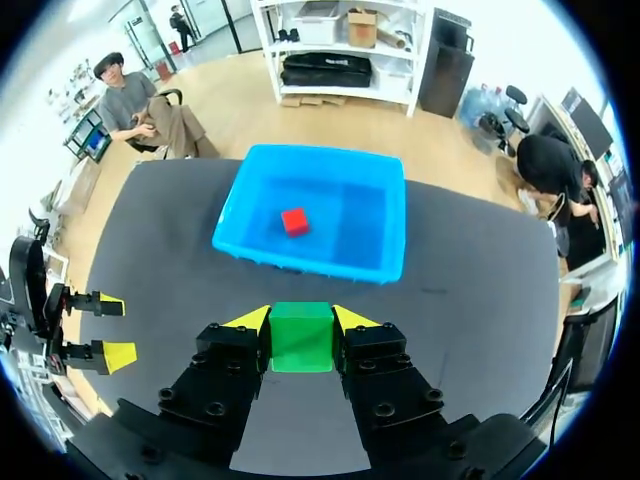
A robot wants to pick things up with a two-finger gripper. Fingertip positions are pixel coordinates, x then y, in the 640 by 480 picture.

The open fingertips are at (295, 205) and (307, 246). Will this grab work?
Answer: Yes

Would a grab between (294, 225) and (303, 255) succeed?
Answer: No

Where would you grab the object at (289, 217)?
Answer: [[280, 231], [314, 220]]

